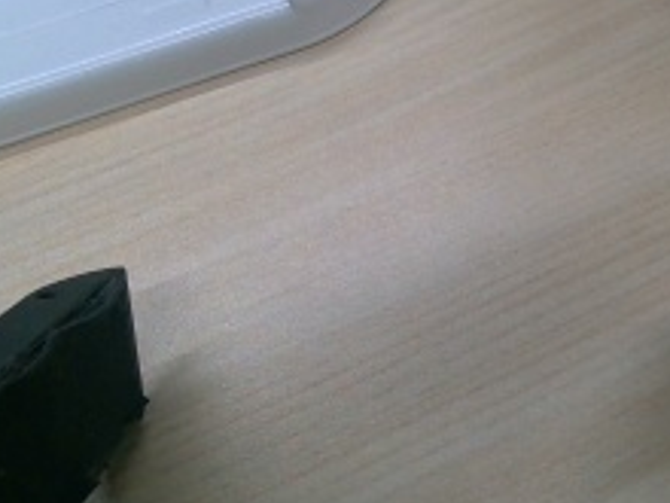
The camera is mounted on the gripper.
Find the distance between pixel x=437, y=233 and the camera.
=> About 0.112 meters
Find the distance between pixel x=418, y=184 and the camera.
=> About 0.117 meters
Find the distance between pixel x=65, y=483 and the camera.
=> About 0.073 meters
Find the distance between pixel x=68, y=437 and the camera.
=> About 0.074 meters
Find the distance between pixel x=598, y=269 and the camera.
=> About 0.107 meters
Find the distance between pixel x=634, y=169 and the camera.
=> About 0.115 meters
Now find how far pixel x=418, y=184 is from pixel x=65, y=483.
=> About 0.072 meters
